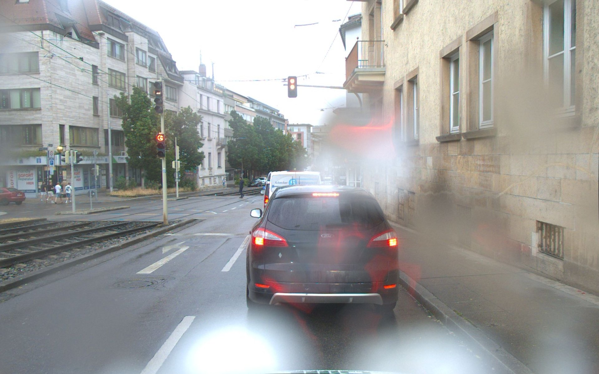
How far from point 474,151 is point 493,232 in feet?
5.43

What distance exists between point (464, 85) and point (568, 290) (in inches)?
206

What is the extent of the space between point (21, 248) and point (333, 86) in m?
15.5

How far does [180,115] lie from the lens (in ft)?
212

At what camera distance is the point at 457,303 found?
19.3 ft

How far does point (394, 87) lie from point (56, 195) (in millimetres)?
34971

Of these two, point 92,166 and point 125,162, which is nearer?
point 92,166

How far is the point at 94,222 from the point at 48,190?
24.8 meters

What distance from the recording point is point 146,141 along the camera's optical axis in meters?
51.7

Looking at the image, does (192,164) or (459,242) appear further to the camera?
(192,164)

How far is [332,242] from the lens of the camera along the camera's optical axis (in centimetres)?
524

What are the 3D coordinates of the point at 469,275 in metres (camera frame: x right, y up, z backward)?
(2.50, -1.32, -7.62)

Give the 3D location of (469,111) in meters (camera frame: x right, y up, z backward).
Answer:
(3.34, 1.40, -10.15)

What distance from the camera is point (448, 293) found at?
643 centimetres

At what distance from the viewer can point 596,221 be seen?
19.8 ft

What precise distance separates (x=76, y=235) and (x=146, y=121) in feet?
124

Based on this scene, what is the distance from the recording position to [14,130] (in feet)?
164

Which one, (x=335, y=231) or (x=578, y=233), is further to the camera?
(x=578, y=233)

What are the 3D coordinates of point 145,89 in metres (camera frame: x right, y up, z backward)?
(-19.65, 11.14, -62.43)

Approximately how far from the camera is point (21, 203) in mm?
43085

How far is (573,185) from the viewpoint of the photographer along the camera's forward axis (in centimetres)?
648

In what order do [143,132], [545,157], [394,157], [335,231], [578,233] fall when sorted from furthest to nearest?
1. [143,132]
2. [394,157]
3. [545,157]
4. [578,233]
5. [335,231]

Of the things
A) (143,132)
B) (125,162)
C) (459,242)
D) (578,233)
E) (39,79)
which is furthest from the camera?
(125,162)
